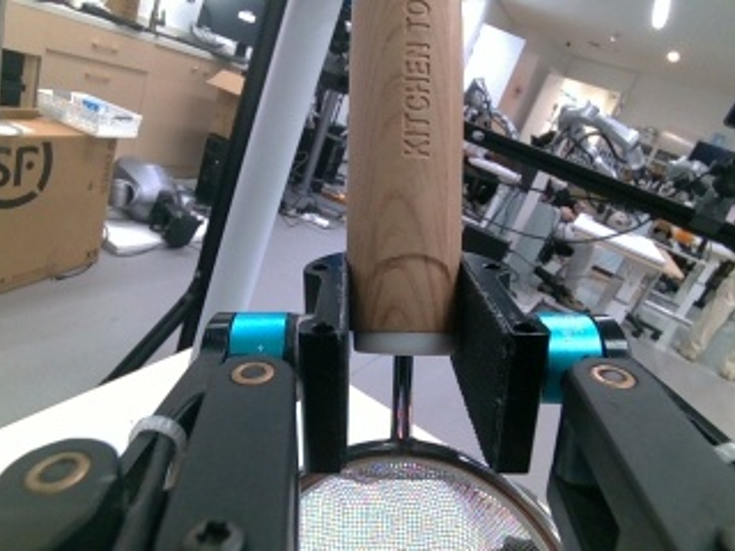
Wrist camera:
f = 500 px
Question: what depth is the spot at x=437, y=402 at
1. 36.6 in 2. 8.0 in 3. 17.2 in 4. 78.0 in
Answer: 4

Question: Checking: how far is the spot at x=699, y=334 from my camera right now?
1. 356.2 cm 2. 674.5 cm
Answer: 1

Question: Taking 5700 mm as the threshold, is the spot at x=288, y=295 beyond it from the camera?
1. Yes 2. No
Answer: 2

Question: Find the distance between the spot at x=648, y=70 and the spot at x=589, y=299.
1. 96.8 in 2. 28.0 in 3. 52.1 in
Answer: 1

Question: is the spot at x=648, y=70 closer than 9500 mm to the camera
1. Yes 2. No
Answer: 1

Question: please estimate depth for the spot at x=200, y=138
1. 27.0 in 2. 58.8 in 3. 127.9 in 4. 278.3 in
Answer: 3

